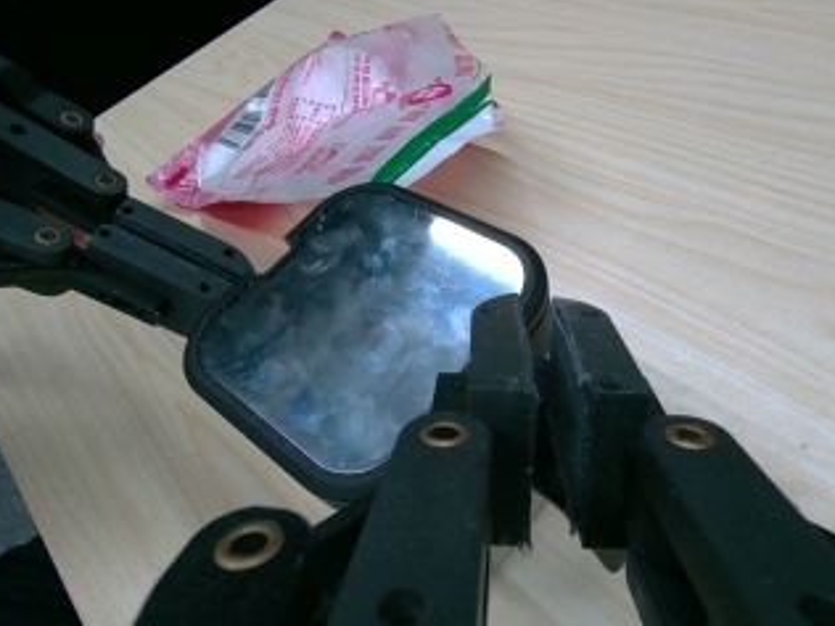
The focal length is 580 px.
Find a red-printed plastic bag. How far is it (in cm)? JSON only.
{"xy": [376, 106], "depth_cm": 27.2}
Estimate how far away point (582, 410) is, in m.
0.077
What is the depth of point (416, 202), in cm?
14.9
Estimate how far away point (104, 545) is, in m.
0.215
